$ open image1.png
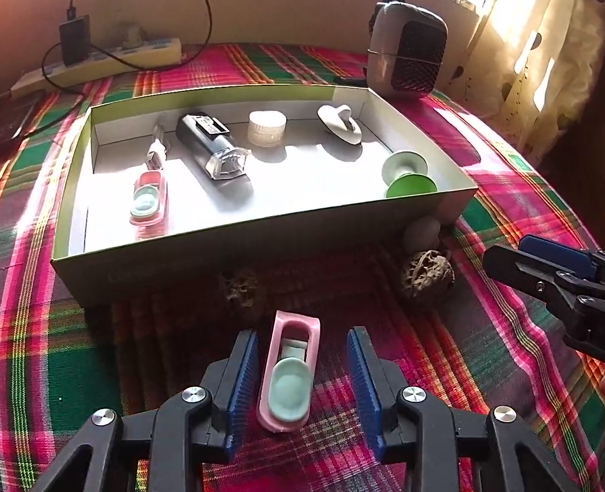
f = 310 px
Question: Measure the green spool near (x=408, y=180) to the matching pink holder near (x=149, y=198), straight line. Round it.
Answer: Around 6 inches

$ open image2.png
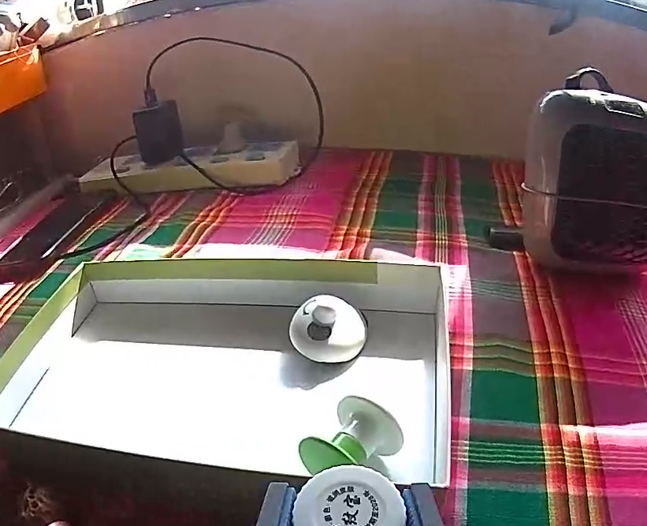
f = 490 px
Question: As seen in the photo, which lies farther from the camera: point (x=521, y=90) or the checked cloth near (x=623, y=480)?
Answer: Point (x=521, y=90)

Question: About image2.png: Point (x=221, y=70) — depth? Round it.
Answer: Around 22 inches

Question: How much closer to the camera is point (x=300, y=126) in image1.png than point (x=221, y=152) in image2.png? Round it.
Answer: 11 inches

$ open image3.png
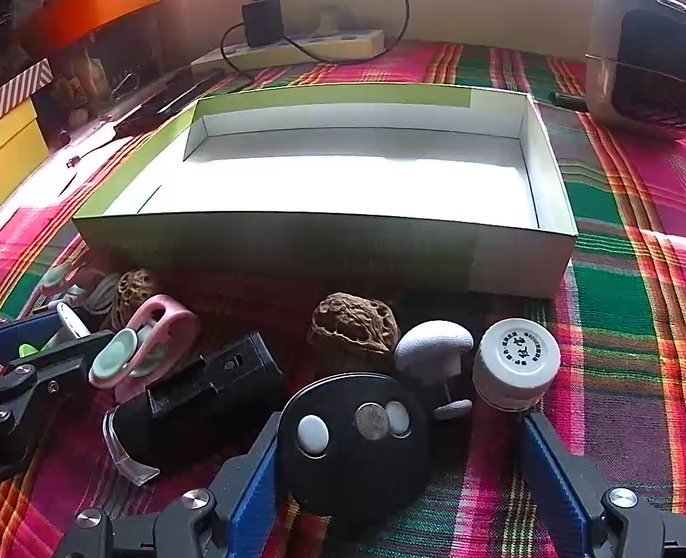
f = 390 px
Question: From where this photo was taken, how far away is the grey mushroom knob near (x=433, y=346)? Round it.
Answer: Around 4 inches

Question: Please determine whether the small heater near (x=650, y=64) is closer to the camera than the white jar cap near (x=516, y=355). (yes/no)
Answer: No

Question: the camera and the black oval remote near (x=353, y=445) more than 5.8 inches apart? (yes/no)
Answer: No

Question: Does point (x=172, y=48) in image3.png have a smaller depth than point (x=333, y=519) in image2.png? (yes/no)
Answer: No

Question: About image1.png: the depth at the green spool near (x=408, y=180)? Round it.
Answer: Around 7 inches

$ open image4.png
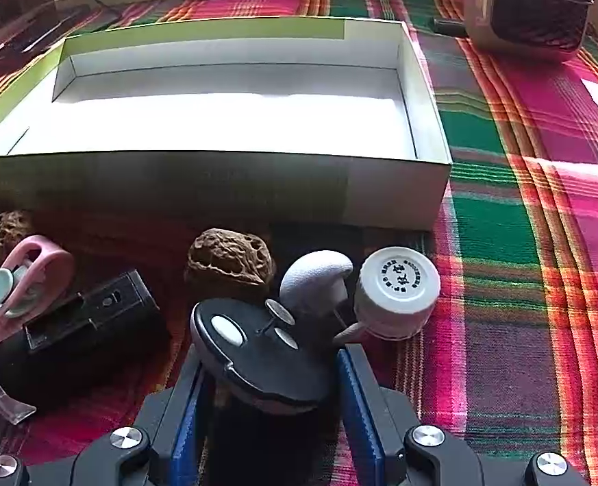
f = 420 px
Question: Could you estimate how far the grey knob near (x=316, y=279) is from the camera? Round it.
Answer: Around 5 inches

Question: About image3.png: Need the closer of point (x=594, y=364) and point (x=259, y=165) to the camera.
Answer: Point (x=594, y=364)

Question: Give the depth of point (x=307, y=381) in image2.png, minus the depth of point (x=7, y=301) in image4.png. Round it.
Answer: 5 inches

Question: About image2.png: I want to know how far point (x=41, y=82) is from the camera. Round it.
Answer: Around 22 inches

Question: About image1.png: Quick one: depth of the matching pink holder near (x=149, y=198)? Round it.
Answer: Around 5 inches

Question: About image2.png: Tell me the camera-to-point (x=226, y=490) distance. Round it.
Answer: Around 7 inches

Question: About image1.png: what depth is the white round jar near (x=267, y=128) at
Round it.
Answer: Around 8 inches

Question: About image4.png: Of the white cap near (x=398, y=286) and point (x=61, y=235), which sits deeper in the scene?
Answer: Point (x=61, y=235)

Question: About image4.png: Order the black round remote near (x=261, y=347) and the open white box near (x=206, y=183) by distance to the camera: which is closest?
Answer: The black round remote

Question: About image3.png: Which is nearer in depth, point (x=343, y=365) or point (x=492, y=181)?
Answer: Point (x=343, y=365)

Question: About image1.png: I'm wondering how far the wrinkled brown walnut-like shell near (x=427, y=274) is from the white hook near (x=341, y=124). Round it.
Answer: Around 6 inches

